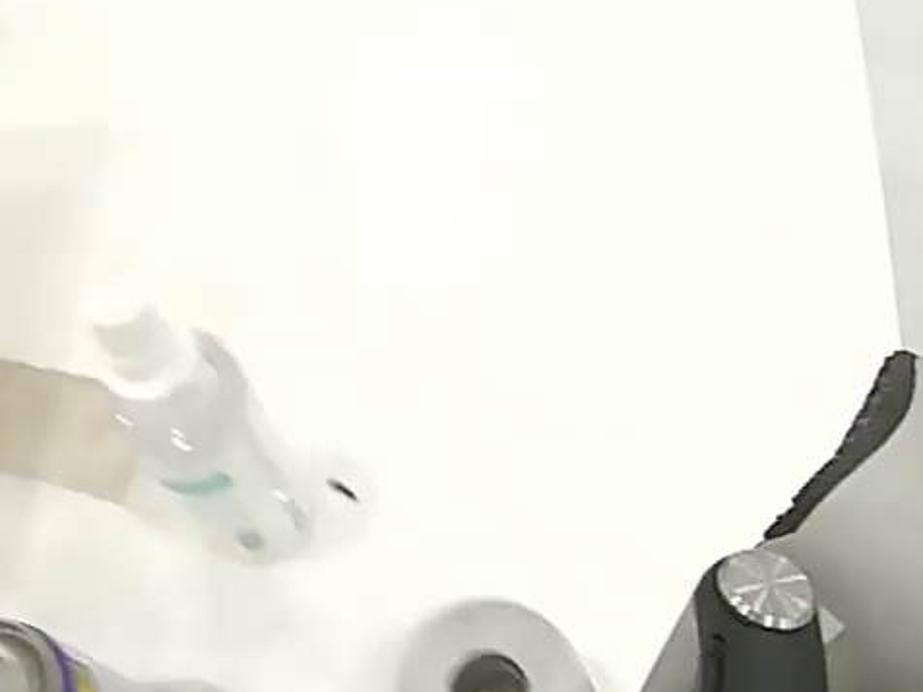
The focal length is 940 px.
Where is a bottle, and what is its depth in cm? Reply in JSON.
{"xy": [177, 386], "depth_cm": 22.8}
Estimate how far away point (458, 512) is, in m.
0.311
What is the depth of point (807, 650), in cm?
7.9
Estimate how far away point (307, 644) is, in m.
0.299
